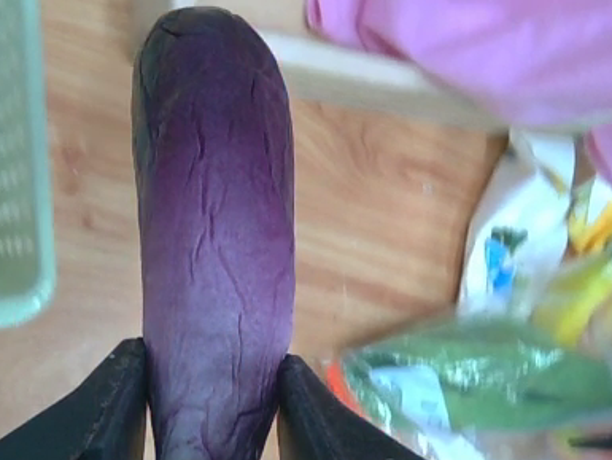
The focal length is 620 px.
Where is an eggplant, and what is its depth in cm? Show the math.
Pixel: (212, 116)
Opposite edges: (143, 333), (289, 332)
Apparent span = √((289 - 143)² + (333 - 332)²) = 146 px
Real span ≈ 3.1 cm
Depth = focal length × real span / apparent span = 620 × 3.1 / 146 = 13.2 cm
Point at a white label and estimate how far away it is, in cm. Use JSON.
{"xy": [417, 384], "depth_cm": 41.1}
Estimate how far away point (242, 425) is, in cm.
12.4
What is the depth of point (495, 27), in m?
0.35
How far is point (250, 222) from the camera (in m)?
0.13
